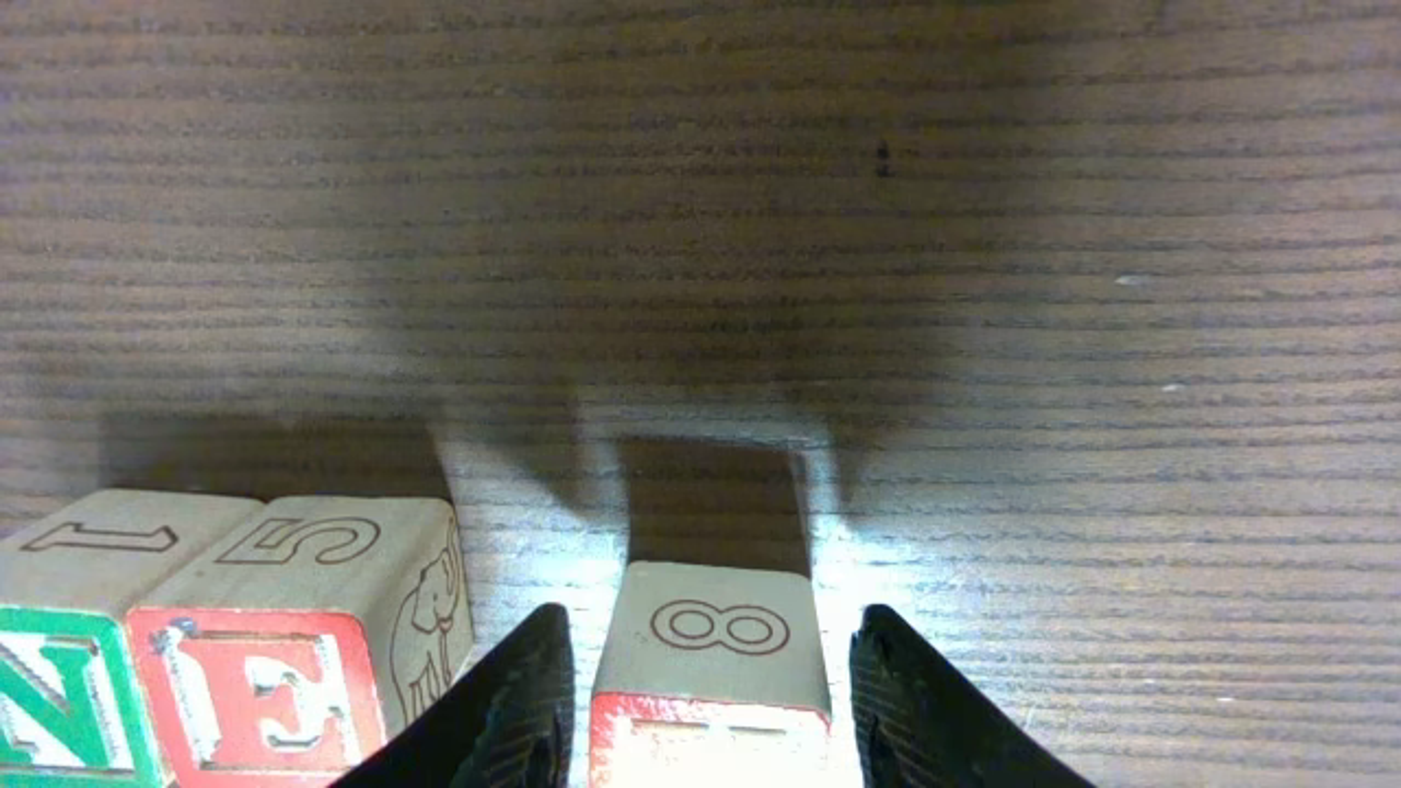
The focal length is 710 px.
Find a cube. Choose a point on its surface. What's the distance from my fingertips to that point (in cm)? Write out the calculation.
Where the fingertips would meet: at (697, 646), depth ≈ 9.5 cm
Cube: at (712, 701), depth ≈ 8.8 cm
Ahead = object depth - fingertip depth = 8.8 - 9.5 = -0.7 cm
Right of the fingertips ≈ 0.2 cm
Down from the fingertips ≈ 0.4 cm
Total distance = √(ahead² + right² + down²) = √((-0.7)² + 0.2² + 0.4²) = 0.8 cm
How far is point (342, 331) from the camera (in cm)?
10.4
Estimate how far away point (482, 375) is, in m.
0.10
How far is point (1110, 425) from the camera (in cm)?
10.4
